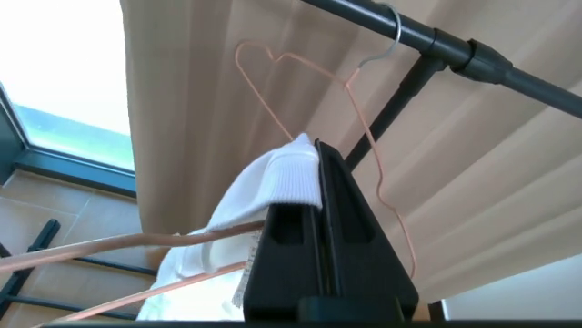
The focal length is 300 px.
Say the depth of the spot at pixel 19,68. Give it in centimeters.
Close to 102.6 cm.

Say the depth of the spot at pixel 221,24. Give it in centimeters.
Close to 52.6 cm.

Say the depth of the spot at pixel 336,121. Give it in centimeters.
Close to 63.3 cm.

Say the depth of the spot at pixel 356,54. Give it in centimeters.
Close to 50.6 cm.

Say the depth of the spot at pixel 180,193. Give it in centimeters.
Close to 100.3 cm.

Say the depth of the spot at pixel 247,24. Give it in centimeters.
Close to 51.6 cm.

